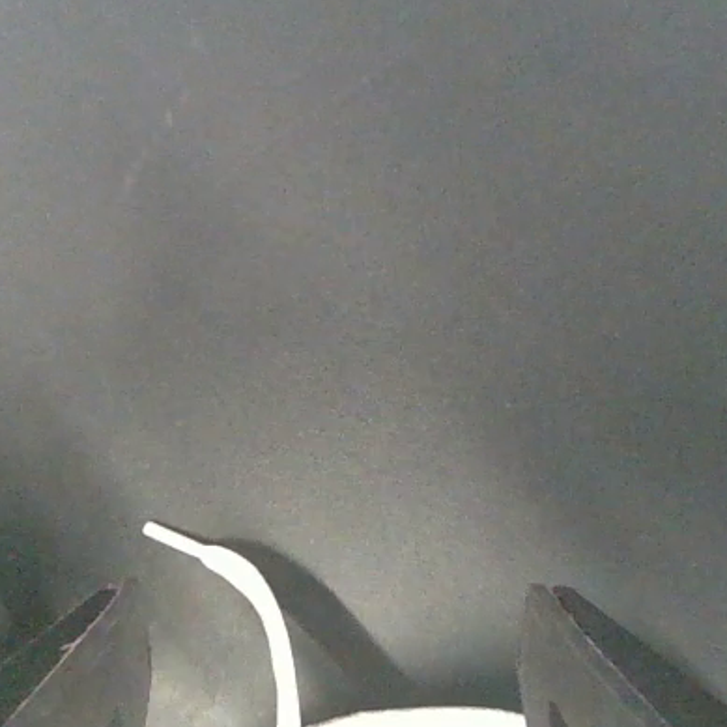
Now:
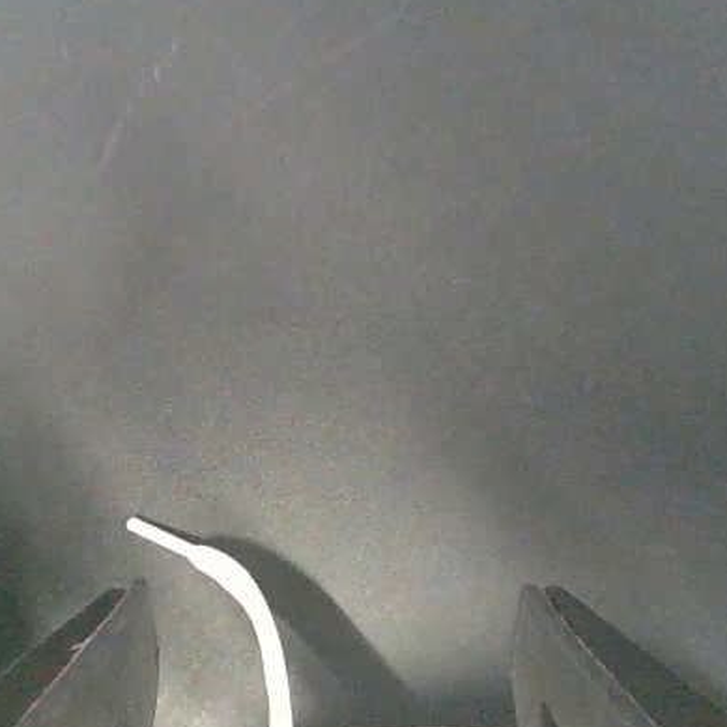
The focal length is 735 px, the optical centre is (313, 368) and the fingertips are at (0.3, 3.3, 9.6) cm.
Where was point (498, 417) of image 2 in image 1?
[494, 421]
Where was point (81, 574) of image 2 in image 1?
[101, 576]
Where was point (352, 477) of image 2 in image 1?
[353, 480]
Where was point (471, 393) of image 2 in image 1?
[466, 399]
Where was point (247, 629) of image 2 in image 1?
[256, 623]
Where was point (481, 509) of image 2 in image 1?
[480, 508]
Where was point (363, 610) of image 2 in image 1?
[363, 602]
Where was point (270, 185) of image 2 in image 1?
[277, 216]
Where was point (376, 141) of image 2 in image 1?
[376, 173]
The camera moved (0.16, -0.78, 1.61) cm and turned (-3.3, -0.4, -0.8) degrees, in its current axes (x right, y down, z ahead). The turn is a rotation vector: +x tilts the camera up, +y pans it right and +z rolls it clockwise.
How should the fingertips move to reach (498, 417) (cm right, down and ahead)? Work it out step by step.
Same point in image 1: (494, 421)
Lens distortion: small
Without the rotation = (494, 421) rotated by (3.3, 0.4, 0.8) degrees = (499, 381)
Parallax in y = 381 - 417 = -36 px
Pixels from centre = 381 - 368 = 13 px
Depth = (focal length · move down - pixels from centre · move ahead) / parallax = (735 · (-0.78) - 13 · 1.61) / (-36) = (-573.3 - 20.93) / (-36) = -594.23 / (-36) = 16.5 cm
Right of the camera = (x - centre x) · depth / focal length = (498 - 313) · 16.5 / 735 = 4.2 cm
Down from the camera = (y - centre y) · depth / focal length = (417 - 368) · 16.5 / 735 = 1.1 cm
From the fingertips = (right, down, depth) - fingertips = (4.2, 1.1, 16.5) - (0.3, 3.3, 9.6) = (3.9, -2.2, 6.9) cm
Would closing now pinch that exact spot? no
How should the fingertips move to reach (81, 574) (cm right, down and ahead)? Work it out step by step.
Same point in image 1: (101, 576)
Lens distortion: small
Without the rotation = (101, 576) rotated by (3.3, 0.4, 0.8) degrees = (107, 528)
Parallax in y = 528 - 574 = -46 px
Pixels from centre = 528 - 368 = 160 px
Depth = (focal length · move down - pixels from centre · move ahead) / parallax = (735 · (-0.78) - 160 · 1.61) / (-46) = (-573.3 - 257.6) / (-46) = -830.9 / (-46) = 18.1 cm
Right of the camera = (x - centre x) · depth / focal length = (81 - 313) · 18.1 / 735 = -5.7 cm
Down from the camera = (y - centre y) · depth / focal length = (574 - 368) · 18.1 / 735 = 5.1 cm
From the fingertips = (right, down, depth) - fingertips = (-5.7, 5.1, 18.1) - (0.3, 3.3, 9.6) = (-6.0, 1.8, 8.5) cm
Would closing now pinch that exact spot? no
